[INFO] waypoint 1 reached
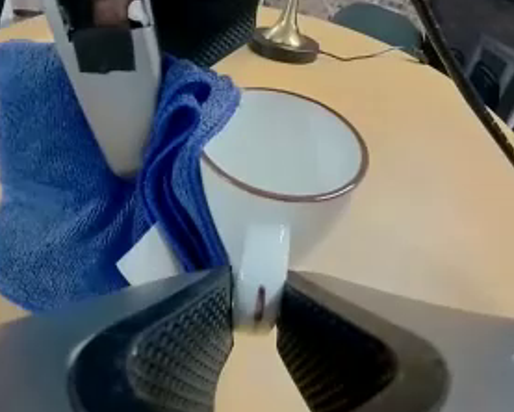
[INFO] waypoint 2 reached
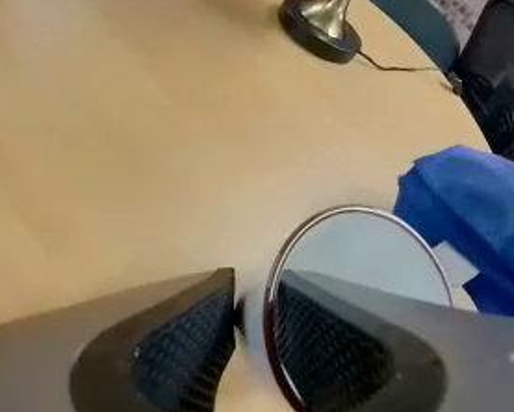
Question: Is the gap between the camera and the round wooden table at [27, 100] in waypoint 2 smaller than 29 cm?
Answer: Yes

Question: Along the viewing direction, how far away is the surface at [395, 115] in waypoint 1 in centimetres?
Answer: 34.3

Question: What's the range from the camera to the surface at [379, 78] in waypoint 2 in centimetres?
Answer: 36.3

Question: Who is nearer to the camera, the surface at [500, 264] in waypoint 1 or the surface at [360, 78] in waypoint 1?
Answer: surface at [500, 264] in waypoint 1

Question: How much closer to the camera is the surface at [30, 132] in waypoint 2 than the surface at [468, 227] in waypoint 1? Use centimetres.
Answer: 8.2

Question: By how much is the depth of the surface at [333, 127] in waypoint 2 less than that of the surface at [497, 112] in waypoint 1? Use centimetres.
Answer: 46.7

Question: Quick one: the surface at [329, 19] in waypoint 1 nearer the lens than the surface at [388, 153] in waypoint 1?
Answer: No

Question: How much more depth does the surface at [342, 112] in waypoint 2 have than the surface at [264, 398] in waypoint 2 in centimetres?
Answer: 13.5

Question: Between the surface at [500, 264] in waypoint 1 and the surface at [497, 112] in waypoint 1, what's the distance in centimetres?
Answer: 87.3

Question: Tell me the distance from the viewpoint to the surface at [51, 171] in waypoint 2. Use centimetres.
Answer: 14.5

